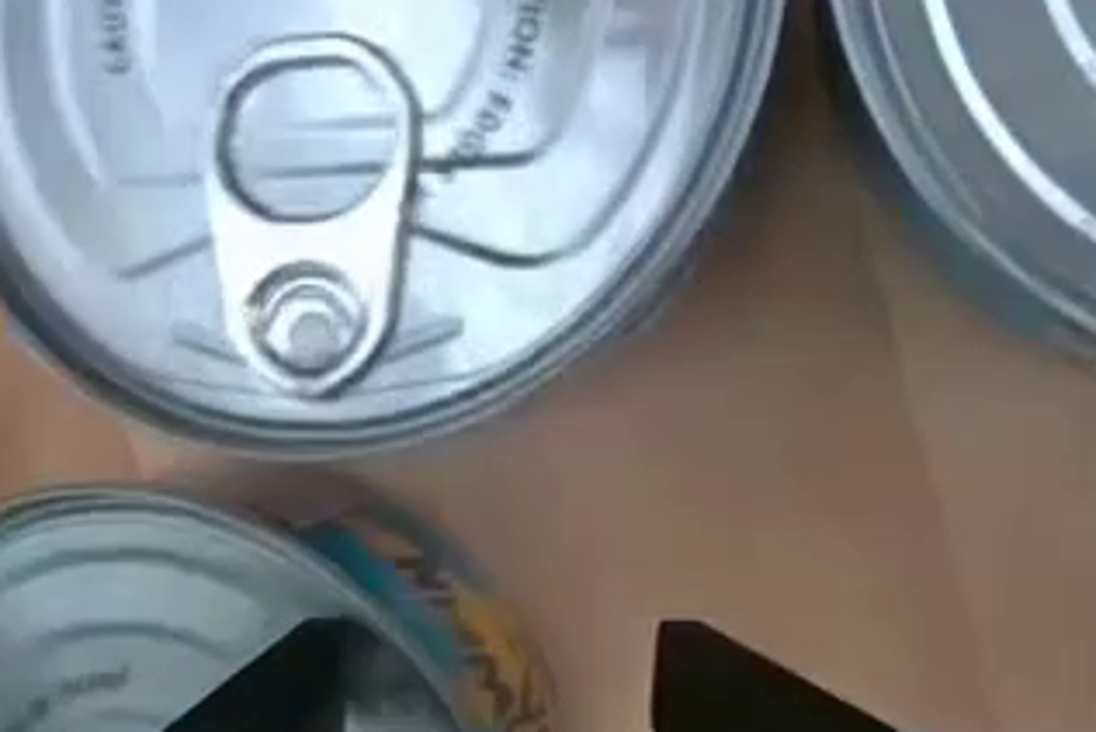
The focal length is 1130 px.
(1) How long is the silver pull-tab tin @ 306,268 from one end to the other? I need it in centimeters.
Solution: About 3.2 centimeters.
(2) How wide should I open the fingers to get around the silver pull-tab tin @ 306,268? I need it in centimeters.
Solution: About 1.9 centimeters.
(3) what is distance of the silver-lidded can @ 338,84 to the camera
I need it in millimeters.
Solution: About 102 millimeters.
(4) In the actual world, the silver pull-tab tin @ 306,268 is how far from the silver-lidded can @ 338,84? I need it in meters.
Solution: About 0.017 meters.
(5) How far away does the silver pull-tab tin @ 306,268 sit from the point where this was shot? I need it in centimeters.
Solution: About 10.4 centimeters.
